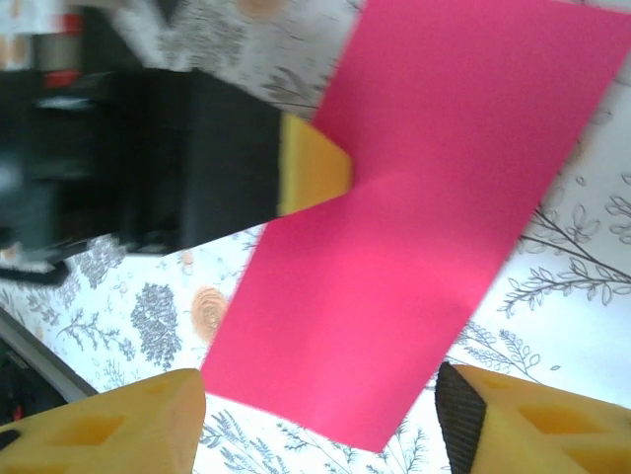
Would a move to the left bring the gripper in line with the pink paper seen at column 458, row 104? No
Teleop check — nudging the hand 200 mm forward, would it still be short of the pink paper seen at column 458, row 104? No
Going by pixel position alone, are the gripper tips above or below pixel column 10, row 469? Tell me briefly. In the image, the gripper tips are above pixel column 10, row 469.
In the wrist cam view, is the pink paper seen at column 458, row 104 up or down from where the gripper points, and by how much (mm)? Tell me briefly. Go 55 mm up.
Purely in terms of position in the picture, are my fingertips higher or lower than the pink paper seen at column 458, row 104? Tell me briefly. The fingertips are lower in the picture.
